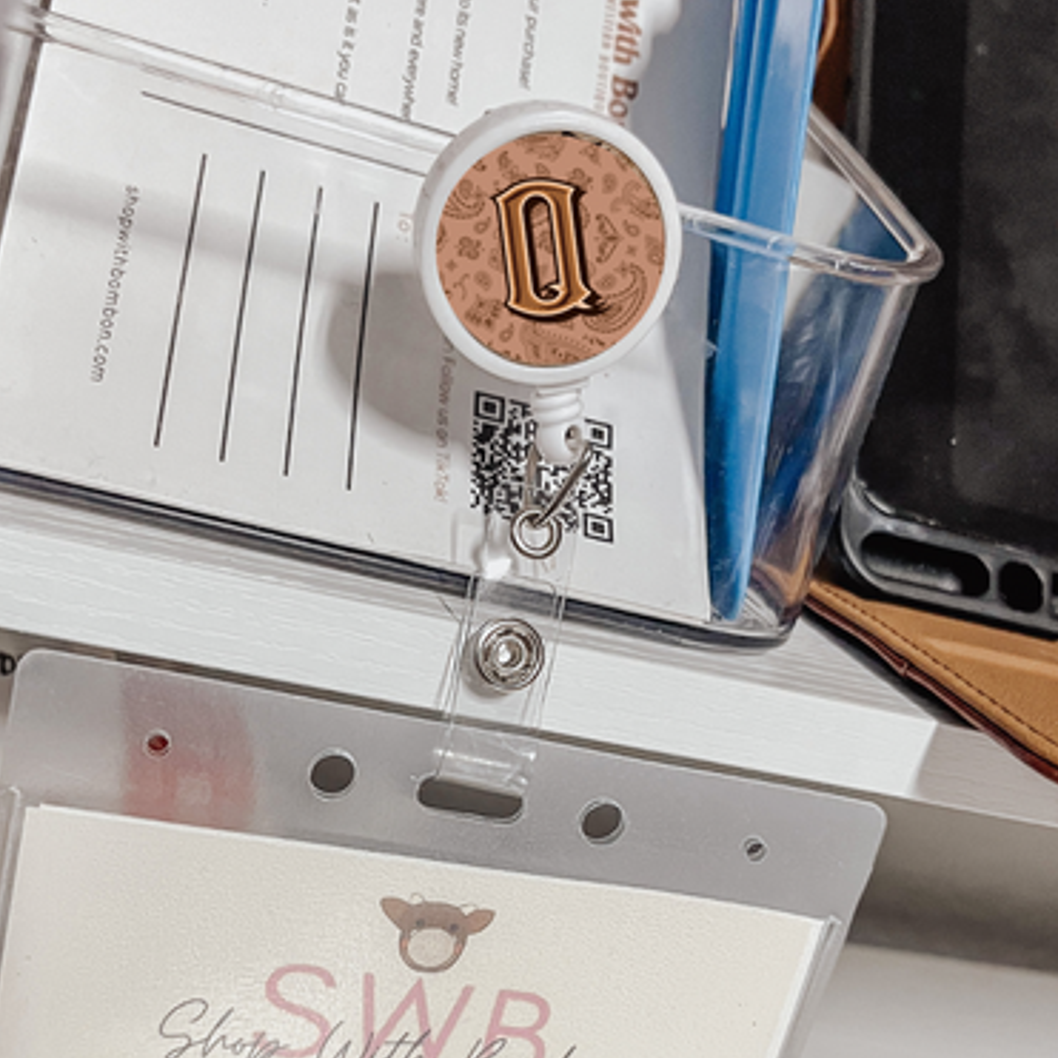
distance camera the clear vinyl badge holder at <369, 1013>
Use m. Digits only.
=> 0.253
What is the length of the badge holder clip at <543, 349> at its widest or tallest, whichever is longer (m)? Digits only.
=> 0.073
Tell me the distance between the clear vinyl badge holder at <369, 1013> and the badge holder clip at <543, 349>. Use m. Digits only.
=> 0.088
